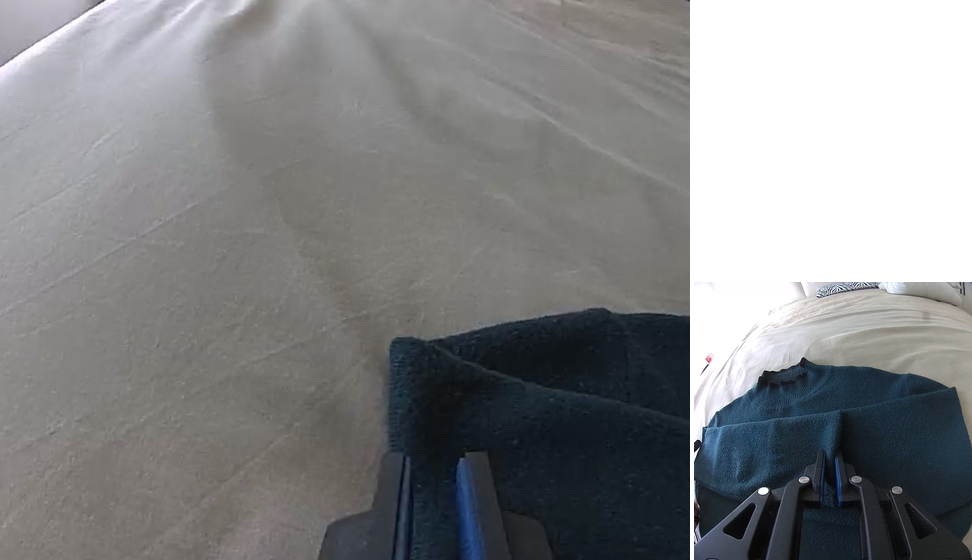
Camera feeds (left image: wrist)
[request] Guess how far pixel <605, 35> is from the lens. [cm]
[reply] 65.3 centimetres
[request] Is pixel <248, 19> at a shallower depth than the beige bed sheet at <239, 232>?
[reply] No
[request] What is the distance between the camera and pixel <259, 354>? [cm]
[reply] 20.7 centimetres
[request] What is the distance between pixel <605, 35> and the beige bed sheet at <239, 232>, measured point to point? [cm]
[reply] 62.6 centimetres
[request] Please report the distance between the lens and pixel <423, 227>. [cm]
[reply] 27.5 centimetres
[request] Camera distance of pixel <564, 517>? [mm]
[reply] 152 millimetres
